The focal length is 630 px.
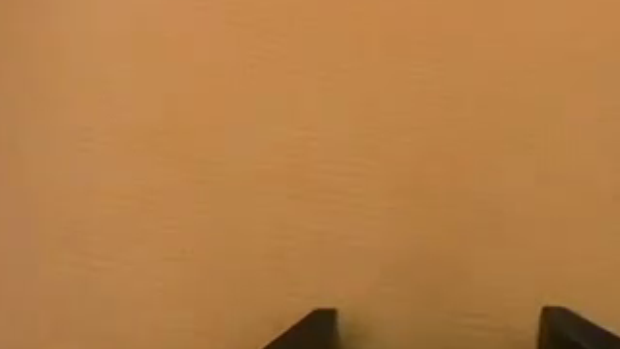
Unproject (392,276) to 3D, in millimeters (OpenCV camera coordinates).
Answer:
(15, 19, 115)

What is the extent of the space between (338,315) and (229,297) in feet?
0.07

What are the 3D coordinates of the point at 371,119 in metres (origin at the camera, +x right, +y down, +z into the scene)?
(0.012, -0.011, 0.126)

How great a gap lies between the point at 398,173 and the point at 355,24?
0.03m

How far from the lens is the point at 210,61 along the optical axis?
0.13 meters

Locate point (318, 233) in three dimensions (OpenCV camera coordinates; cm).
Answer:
(0.2, 1.1, 11.9)

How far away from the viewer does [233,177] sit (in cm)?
12.3

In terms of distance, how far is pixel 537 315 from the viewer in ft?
0.36

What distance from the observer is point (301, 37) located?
13.3 cm

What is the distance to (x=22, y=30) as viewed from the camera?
13.6cm

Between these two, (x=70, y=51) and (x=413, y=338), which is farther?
(x=70, y=51)

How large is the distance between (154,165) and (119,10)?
35 mm

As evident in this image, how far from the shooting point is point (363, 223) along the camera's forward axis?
0.390 feet

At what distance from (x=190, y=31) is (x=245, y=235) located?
4.5cm

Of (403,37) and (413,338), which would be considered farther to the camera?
(403,37)

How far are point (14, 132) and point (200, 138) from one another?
36mm

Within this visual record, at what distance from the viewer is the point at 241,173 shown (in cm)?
12.3

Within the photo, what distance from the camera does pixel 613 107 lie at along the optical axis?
0.406ft

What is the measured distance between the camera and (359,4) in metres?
0.14

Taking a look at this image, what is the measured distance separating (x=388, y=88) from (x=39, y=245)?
0.07 m
